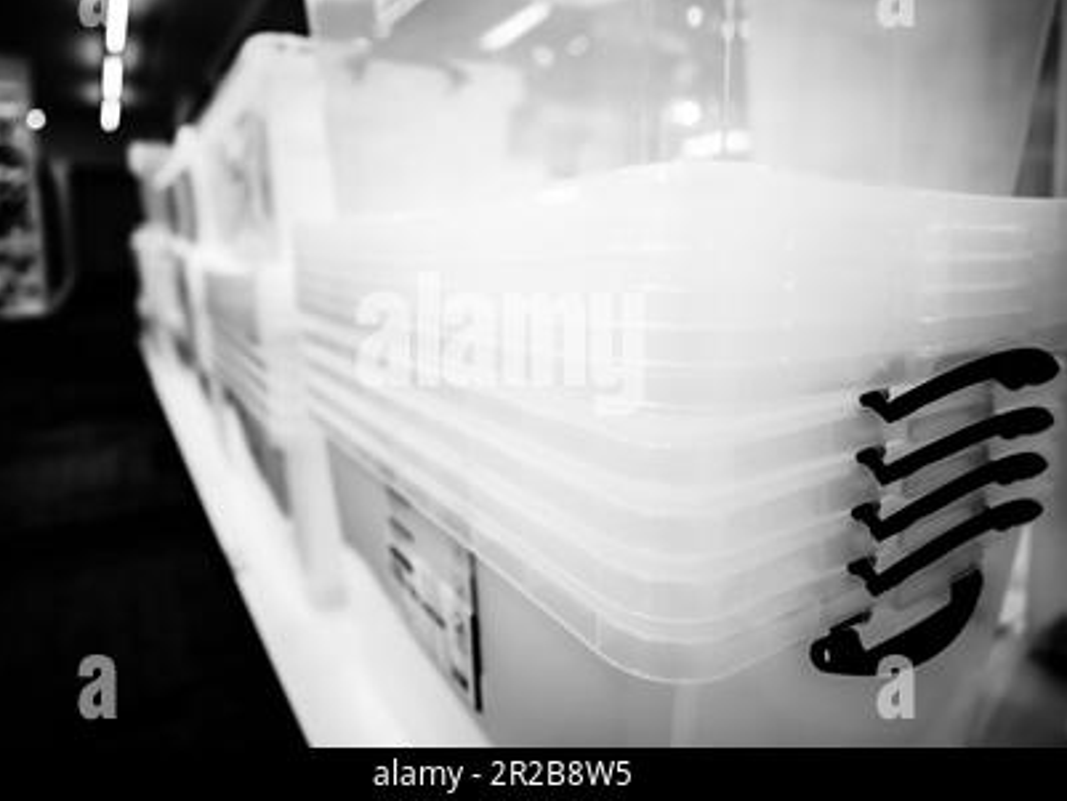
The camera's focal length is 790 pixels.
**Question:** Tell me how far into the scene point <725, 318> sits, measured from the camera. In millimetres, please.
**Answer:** 376 millimeters

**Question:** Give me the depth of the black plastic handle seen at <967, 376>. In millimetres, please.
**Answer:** 444 millimeters

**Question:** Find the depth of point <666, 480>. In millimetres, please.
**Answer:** 390 millimeters

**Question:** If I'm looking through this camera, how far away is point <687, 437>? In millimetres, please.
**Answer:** 383 millimeters

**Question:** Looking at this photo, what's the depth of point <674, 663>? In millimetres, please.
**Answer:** 409 millimeters

